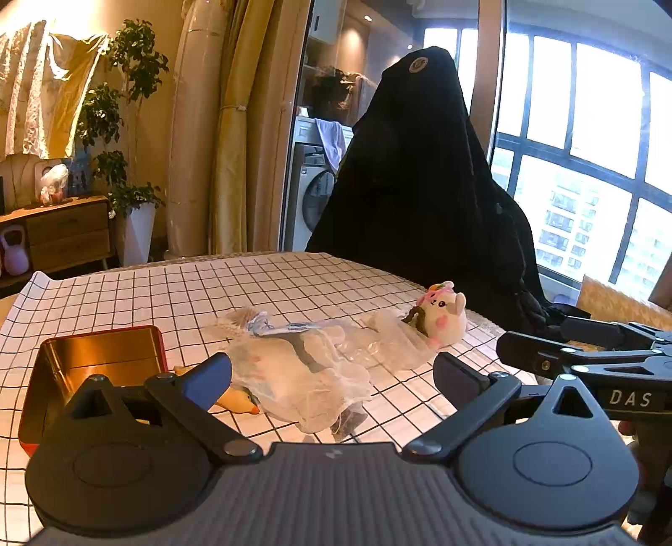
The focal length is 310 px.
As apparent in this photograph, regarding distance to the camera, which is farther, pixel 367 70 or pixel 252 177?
pixel 367 70

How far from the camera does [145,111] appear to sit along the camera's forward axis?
1406mm

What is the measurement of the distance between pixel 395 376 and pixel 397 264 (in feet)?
1.575

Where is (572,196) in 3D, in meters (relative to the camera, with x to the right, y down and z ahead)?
(1.948, -0.681, 1.990)

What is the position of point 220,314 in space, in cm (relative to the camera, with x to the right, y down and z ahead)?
(-19.9, 6.0, 52.7)

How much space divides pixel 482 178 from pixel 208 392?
0.973 meters

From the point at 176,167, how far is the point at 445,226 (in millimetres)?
1510

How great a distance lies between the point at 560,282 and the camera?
217.2cm

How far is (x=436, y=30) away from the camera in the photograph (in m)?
2.259

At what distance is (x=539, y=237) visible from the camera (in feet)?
7.401

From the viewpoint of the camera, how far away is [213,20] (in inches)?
49.31

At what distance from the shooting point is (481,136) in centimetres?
101.6

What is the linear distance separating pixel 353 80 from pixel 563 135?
5.970 feet

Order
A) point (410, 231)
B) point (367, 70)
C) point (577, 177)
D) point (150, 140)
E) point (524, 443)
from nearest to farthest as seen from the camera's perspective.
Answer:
point (524, 443)
point (410, 231)
point (150, 140)
point (577, 177)
point (367, 70)

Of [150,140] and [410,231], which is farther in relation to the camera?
[150,140]

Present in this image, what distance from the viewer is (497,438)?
0.184 feet

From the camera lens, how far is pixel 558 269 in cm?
218.5

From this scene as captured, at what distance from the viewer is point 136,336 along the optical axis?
35.2 centimetres

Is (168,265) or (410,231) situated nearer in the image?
(168,265)

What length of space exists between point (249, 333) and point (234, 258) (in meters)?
0.352

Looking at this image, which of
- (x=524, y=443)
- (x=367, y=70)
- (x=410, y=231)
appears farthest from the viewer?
(x=367, y=70)

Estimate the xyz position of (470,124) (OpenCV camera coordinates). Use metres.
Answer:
(0.431, -0.493, 0.853)

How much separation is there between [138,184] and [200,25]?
1024mm
